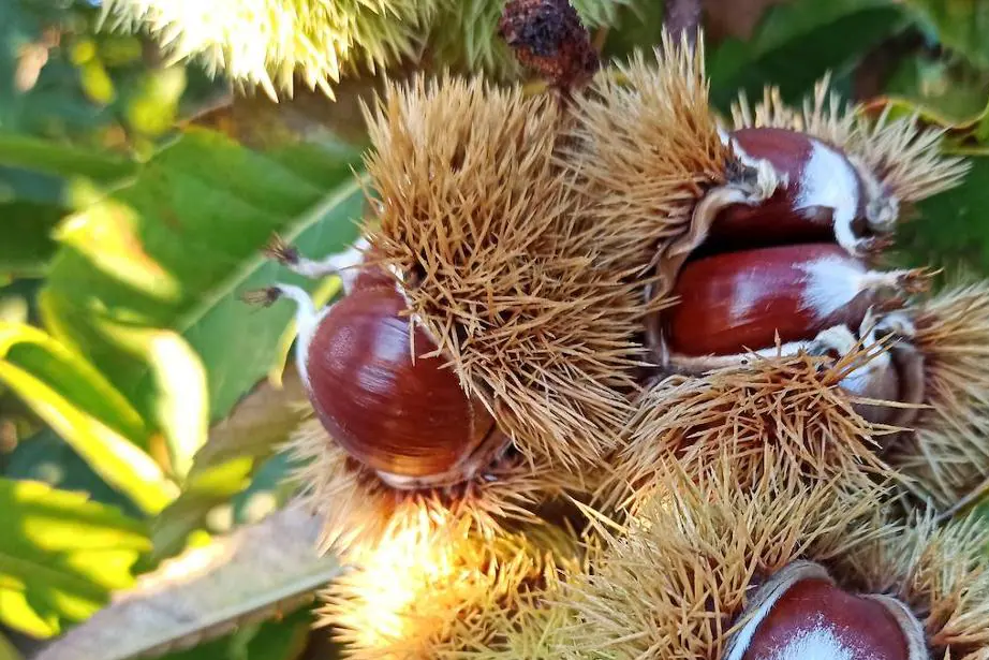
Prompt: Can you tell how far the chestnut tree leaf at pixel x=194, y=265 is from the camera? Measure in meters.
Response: roughly 0.181 meters

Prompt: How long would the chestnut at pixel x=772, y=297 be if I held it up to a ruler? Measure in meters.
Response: roughly 0.031 meters

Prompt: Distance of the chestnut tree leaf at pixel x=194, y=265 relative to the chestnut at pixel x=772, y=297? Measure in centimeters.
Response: roughly 9.4 centimeters

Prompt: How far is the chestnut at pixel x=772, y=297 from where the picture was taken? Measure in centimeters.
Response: roughly 14.3 centimeters

